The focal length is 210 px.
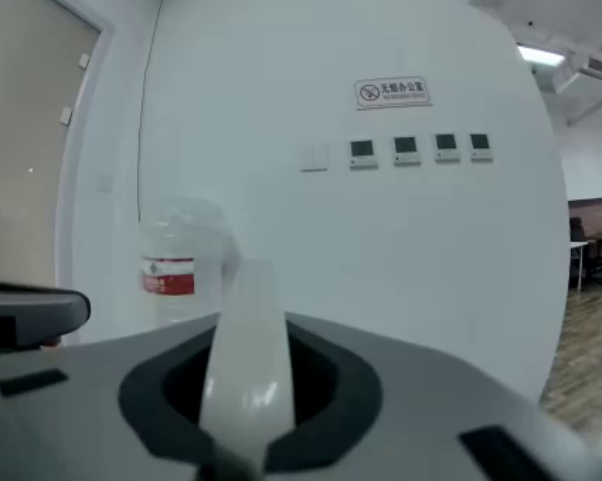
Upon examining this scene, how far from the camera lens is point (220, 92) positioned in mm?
702

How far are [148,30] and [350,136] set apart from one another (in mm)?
1564

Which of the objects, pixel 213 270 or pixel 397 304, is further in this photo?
pixel 397 304

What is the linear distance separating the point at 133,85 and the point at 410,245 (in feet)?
5.132

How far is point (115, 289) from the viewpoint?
835mm

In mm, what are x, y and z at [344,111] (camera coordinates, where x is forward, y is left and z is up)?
(635, -161, 418)

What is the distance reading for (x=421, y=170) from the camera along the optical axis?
2.010 ft

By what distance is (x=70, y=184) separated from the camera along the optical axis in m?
0.584

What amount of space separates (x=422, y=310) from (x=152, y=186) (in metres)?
1.124

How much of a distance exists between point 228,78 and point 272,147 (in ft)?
1.319

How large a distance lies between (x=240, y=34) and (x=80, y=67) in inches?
34.70

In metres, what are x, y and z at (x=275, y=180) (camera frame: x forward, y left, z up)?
(0.685, 0.081, 0.199)

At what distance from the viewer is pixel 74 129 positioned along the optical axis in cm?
55.1

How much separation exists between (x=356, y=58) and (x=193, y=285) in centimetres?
92.4

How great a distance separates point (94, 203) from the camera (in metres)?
0.709

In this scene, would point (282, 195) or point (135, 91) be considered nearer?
point (282, 195)

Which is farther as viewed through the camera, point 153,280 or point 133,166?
point 133,166

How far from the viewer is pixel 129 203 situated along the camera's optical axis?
2.631 feet

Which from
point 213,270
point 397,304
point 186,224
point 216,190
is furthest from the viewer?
point 216,190

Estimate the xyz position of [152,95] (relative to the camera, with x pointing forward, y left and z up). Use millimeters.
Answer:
(764, 744, 742)

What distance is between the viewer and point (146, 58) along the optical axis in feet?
2.525

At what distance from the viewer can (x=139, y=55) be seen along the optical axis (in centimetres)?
77.3

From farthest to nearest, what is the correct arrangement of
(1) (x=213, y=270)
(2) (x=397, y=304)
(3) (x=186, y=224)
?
(2) (x=397, y=304) > (1) (x=213, y=270) > (3) (x=186, y=224)
